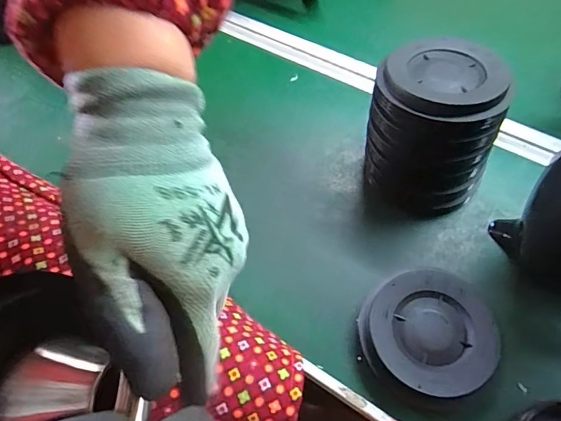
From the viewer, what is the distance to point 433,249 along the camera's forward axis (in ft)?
1.41

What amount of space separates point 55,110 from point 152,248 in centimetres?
48.3

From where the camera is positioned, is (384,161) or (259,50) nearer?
(384,161)

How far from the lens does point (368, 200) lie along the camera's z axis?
18.29 inches

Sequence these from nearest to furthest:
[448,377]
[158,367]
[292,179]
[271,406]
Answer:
[158,367] → [271,406] → [448,377] → [292,179]

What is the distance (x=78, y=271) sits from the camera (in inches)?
6.72

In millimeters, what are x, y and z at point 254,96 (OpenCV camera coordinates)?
(-34, -148, 547)

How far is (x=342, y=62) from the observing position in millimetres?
570

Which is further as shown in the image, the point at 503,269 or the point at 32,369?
the point at 503,269

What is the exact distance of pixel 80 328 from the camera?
0.689 feet

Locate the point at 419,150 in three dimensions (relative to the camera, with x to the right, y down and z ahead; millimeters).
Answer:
(131, -56, 394)

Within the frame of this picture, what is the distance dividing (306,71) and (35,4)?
0.43 metres

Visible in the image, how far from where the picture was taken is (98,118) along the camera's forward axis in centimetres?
18.1

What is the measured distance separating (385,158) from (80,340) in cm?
32.2

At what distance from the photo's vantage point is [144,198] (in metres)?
0.17

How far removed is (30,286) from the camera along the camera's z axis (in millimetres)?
211

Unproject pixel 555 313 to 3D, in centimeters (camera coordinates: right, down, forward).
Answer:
(25.5, 9.6, 39.1)

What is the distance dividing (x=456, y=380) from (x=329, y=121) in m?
0.32

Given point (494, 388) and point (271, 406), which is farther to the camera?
point (494, 388)

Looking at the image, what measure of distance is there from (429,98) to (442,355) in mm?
221

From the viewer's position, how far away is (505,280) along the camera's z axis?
417 millimetres

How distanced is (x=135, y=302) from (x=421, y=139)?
0.30 m

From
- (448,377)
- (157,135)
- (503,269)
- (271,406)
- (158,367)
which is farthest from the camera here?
(503,269)
